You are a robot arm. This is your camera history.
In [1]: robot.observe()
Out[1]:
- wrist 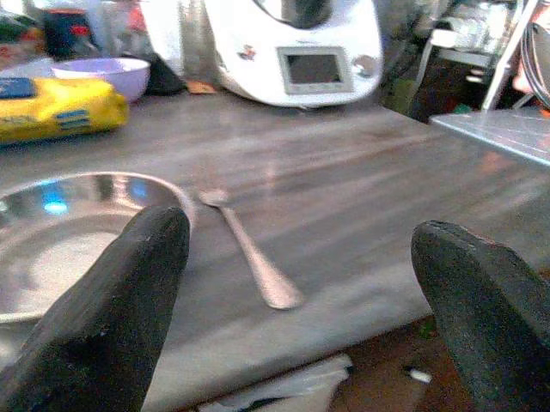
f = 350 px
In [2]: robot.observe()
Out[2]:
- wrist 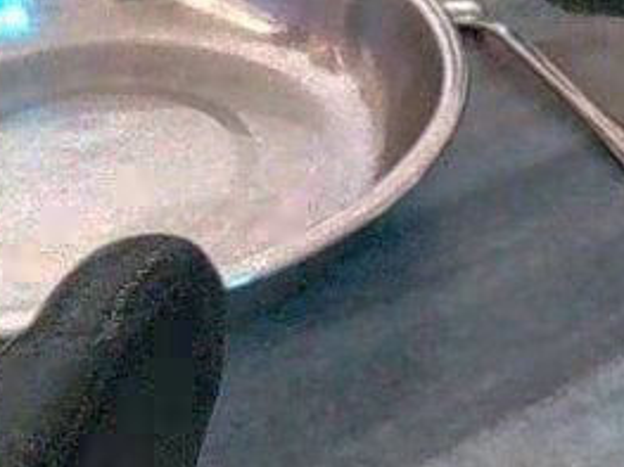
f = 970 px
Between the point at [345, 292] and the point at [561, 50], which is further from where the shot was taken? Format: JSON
{"answer": "point at [561, 50]"}
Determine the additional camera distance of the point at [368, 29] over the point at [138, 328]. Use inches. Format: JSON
{"answer_in": 5.9}
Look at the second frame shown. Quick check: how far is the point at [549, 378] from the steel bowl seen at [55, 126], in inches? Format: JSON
{"answer_in": 5.1}
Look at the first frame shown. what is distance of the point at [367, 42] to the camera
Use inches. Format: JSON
{"answer_in": 23.4}
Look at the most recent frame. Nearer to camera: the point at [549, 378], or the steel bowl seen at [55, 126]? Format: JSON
{"answer": "point at [549, 378]"}
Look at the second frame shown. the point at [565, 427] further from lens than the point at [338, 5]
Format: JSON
{"answer": false}
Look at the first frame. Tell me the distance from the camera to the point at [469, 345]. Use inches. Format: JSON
{"answer_in": 2.9}
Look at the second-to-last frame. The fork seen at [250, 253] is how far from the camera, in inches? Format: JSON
{"answer_in": 10.0}
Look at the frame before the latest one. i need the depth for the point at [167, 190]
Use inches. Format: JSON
{"answer_in": 10.7}
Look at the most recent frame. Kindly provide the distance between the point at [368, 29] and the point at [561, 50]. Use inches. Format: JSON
{"answer_in": 2.5}
